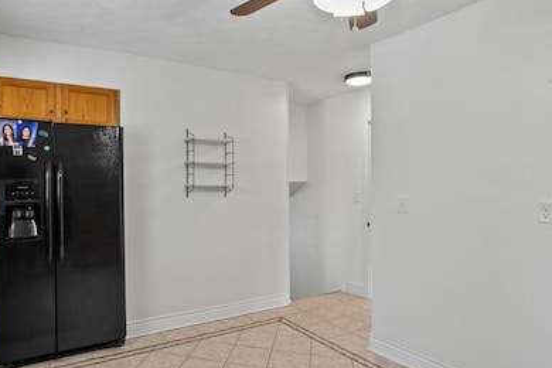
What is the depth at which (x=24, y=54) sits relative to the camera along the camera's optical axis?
275 cm

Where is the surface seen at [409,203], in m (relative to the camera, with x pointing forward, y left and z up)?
(3.01, -0.90, -0.13)

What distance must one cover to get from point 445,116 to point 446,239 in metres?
0.78

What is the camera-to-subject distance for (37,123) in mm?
2568

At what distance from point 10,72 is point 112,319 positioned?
1948 millimetres

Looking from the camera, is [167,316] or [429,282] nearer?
[429,282]

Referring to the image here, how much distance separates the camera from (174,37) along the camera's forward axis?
2.92 meters

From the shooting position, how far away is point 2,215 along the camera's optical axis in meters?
2.46

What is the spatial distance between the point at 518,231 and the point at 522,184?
256 millimetres

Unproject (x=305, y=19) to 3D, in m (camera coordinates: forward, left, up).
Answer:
(2.71, -0.17, 1.08)

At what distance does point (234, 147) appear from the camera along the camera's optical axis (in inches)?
153

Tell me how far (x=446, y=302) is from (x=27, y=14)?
10.6 ft

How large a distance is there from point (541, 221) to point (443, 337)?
95cm

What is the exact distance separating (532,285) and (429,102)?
4.00 ft

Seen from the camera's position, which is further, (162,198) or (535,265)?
(162,198)

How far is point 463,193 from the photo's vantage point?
8.90 ft

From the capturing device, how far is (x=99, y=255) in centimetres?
285

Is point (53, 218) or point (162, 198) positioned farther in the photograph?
point (162, 198)

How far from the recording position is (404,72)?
303 centimetres

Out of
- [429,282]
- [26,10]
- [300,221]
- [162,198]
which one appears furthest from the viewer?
[300,221]

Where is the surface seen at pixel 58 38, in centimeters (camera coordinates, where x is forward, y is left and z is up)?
(280, 161, 107)

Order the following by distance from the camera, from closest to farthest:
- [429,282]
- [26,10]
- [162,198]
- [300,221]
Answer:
[26,10] < [429,282] < [162,198] < [300,221]

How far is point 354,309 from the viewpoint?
13.8 feet
